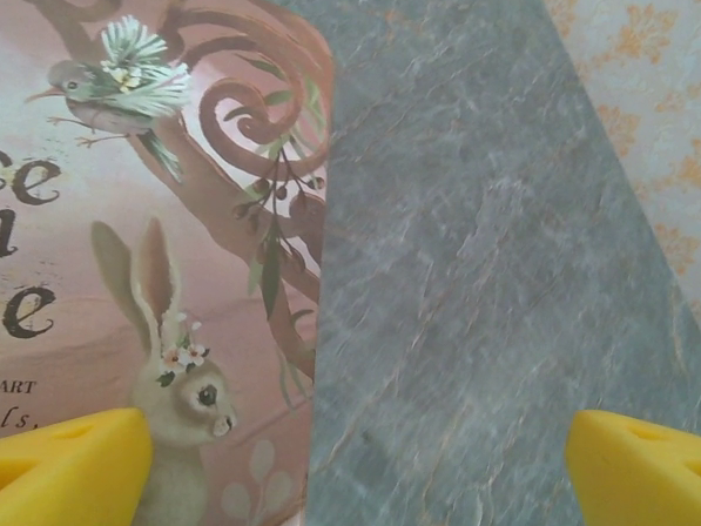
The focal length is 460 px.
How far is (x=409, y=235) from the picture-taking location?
0.265 metres

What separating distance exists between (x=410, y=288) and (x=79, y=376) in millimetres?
185

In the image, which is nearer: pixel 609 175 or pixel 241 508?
pixel 241 508

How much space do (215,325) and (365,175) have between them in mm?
165

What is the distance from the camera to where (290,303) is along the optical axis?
125mm

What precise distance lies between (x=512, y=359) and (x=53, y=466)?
262 mm

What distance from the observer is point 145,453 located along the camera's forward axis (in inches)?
3.67

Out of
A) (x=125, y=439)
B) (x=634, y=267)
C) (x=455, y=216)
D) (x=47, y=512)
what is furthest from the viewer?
(x=634, y=267)

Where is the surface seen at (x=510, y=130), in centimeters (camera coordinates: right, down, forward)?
(11.9, -9.9, 34.3)

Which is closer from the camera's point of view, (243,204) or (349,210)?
(243,204)

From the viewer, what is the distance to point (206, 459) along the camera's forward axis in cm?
10.4

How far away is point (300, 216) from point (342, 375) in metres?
0.112

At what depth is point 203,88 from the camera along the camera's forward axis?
12.5 centimetres

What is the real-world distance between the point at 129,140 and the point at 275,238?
0.043 meters

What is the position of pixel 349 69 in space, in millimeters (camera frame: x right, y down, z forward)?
(-1, -114, 272)

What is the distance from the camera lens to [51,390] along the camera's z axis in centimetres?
9.2

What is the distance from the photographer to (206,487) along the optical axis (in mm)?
102

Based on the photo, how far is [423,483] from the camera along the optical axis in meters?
0.230

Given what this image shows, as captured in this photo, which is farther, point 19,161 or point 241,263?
point 241,263

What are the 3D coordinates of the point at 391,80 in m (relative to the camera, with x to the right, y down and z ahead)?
(0.026, -0.115, 0.289)

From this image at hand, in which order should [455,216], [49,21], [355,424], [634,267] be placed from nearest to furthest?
[49,21], [355,424], [455,216], [634,267]

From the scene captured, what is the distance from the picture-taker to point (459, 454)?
0.246 metres

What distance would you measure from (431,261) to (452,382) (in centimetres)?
6.9
